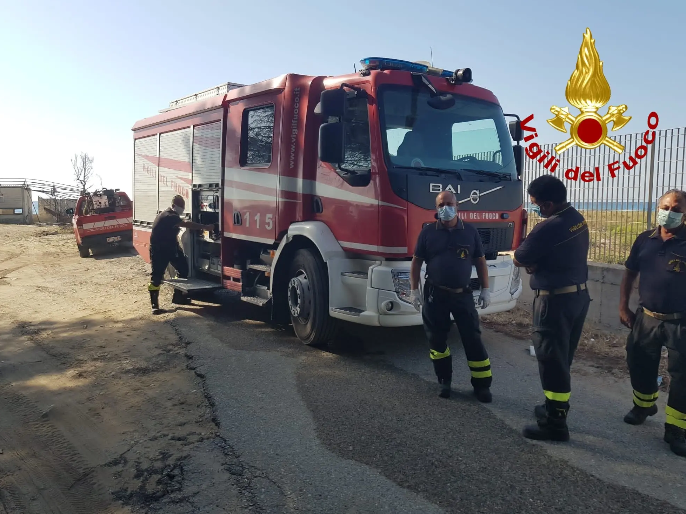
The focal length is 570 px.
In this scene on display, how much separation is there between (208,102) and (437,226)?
488 centimetres

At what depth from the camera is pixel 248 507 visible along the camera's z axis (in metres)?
3.18

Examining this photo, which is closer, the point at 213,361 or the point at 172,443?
the point at 172,443

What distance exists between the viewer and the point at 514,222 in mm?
6493

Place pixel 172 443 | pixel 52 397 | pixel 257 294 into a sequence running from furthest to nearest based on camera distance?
pixel 257 294, pixel 52 397, pixel 172 443

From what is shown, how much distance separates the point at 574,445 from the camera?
3.97m

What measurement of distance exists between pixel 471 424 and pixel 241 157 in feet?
15.6

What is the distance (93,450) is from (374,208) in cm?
324

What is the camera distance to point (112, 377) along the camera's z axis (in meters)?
5.60

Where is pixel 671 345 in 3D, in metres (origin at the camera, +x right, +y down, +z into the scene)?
(2.27, 0.61, 3.94)

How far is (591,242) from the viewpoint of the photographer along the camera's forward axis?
7943mm

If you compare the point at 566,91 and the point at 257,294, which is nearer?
the point at 257,294

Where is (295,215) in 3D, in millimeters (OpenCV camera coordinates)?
(-561, -489, 6692)

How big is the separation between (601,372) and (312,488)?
3.74 m

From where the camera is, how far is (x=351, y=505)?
3179 mm

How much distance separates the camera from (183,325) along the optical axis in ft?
25.6

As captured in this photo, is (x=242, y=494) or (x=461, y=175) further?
(x=461, y=175)

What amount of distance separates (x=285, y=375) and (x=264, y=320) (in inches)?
106

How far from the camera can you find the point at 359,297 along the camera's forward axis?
19.5 ft

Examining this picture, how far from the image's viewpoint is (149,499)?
3.31 metres

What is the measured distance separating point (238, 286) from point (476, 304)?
138 inches

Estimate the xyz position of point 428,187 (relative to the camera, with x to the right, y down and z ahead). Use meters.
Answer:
(0.85, -0.69, 5.67)

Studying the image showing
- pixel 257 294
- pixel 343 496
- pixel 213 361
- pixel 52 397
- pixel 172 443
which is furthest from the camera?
pixel 257 294
